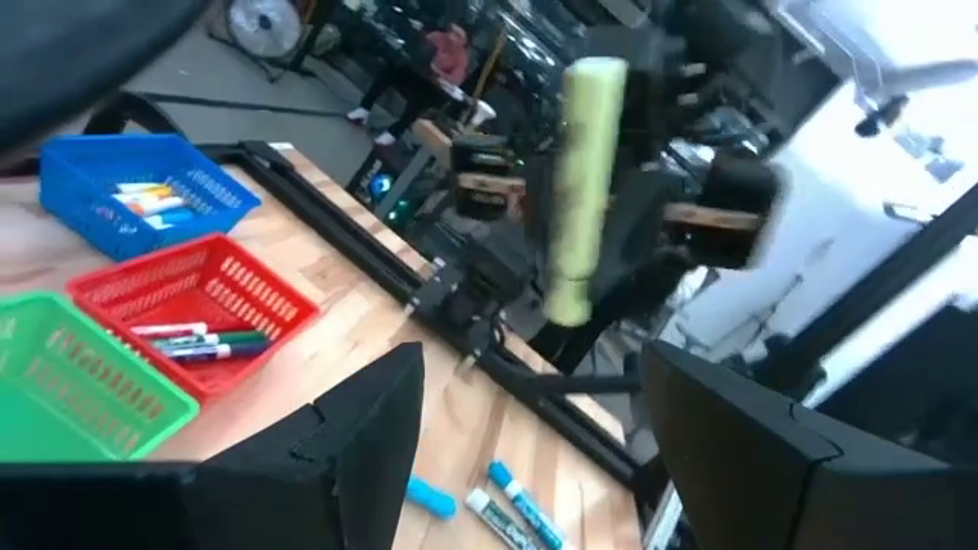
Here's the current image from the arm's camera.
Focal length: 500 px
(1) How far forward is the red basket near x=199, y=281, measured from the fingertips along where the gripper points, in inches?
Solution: 12.2
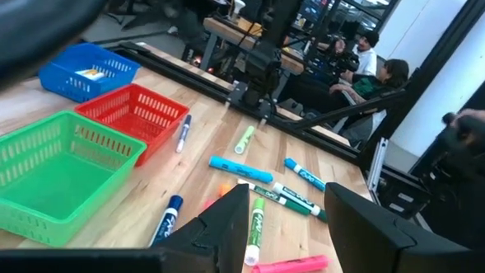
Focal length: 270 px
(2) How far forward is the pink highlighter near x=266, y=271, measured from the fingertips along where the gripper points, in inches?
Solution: 6.1
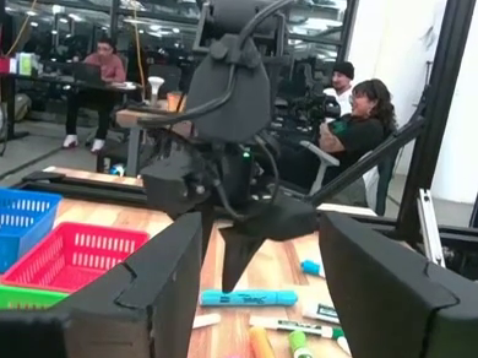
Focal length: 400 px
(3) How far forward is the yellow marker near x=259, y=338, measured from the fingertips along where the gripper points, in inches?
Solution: 8.8
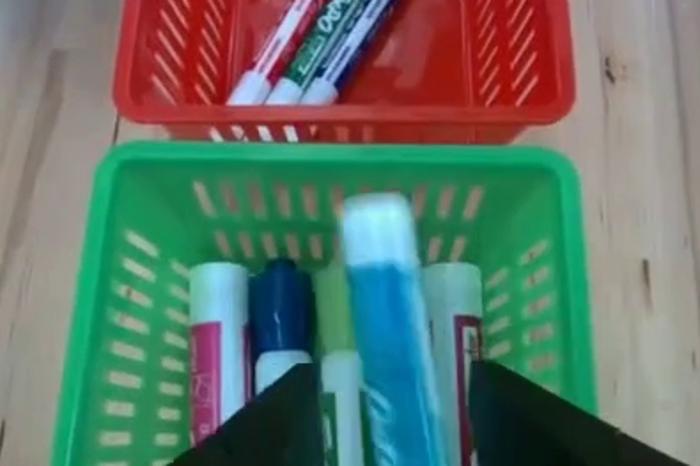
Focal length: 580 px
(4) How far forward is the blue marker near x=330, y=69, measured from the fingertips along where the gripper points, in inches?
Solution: 4.4
